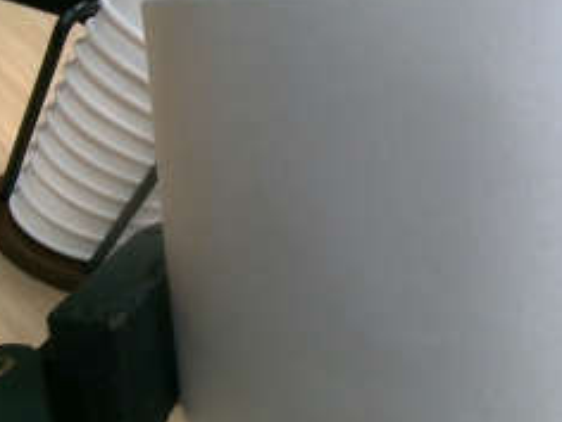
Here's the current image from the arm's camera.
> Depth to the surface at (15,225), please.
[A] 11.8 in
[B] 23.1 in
[A]
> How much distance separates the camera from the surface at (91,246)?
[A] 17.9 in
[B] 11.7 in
[B]
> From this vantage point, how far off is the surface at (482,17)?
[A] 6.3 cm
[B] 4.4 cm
[B]
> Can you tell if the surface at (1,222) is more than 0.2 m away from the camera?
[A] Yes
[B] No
[A]
